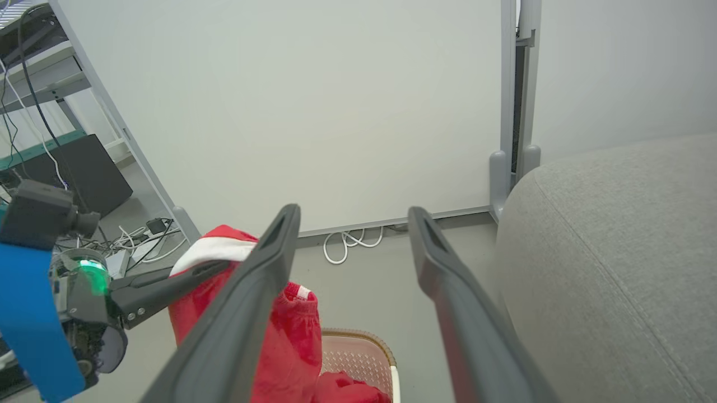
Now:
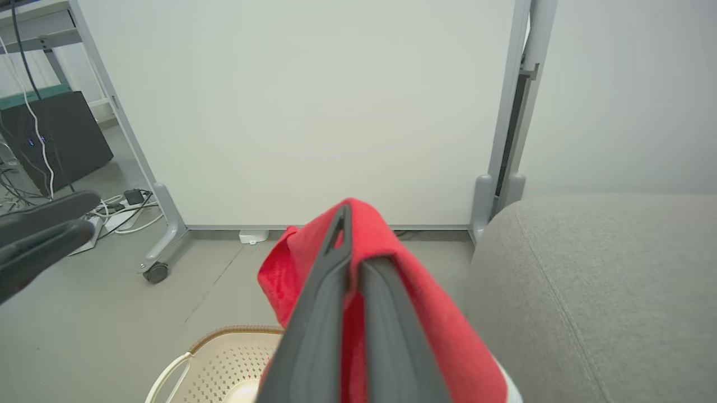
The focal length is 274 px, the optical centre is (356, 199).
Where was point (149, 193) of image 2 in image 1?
[170, 221]
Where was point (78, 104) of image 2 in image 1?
[94, 146]
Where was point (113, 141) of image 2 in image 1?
[131, 178]
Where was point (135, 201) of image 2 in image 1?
[158, 230]
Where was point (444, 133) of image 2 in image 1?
[449, 115]
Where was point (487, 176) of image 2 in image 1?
[500, 152]
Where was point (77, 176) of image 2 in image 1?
[101, 214]
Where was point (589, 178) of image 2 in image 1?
[607, 139]
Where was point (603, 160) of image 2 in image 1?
[618, 119]
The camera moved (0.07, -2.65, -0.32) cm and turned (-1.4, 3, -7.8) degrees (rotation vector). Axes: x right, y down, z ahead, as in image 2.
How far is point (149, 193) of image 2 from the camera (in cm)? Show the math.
Same point in image 1: (170, 221)
Lens distortion: small
Without the rotation = (170, 221) rotated by (1.4, -3, 7.8) degrees = (148, 188)
Parallax in y = 188 - 193 = -5 px, too small to triangulate
Depth ~ 125.8 cm
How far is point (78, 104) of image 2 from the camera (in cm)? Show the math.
Same point in image 1: (94, 146)
Lens distortion: too large to triangulate
Depth ~ 163.0 cm
